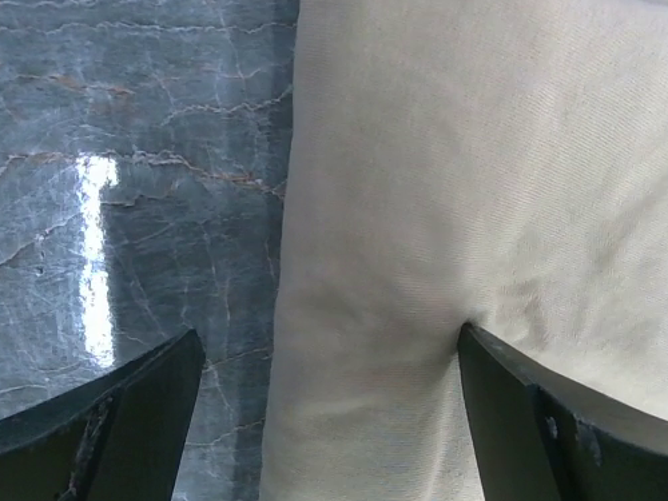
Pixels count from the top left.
From the lens, the spot at (560,278) is about 151 mm away.
From where the picture was taken, the spot at (333,38) is about 129 mm away.
The spot at (50,38) and the spot at (134,381) differ in depth, and the closer of them is the spot at (134,381).
The range from the camera to the spot at (238,60) is 139 mm.
Measured from the camera, the spot at (413,373) is 147 mm away.
